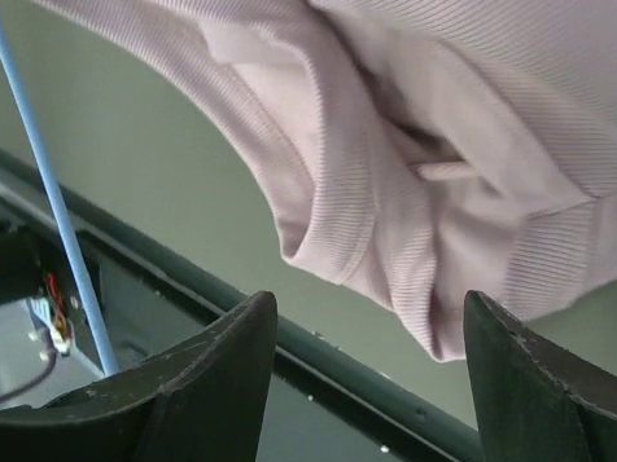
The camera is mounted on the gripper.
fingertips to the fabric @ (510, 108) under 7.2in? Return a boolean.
true
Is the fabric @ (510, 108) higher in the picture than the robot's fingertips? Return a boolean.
true
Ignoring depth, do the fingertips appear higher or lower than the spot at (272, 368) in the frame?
higher
